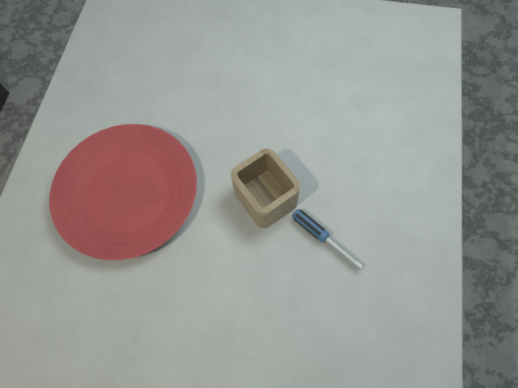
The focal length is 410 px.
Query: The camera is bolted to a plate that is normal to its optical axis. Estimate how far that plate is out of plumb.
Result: 68 deg
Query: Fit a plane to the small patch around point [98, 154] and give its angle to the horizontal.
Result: 22 deg
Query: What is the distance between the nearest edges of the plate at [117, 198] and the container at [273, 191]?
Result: 5.4 centimeters
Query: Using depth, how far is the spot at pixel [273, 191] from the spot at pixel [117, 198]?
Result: 23.5 centimeters
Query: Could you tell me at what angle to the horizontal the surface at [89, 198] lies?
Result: 2 deg
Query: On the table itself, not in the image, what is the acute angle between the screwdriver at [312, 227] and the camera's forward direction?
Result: 43 deg
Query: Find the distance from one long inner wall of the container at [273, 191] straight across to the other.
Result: 5.5 centimeters
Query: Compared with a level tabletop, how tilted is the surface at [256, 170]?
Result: 90 deg
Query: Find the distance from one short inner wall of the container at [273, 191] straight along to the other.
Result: 6.4 centimeters
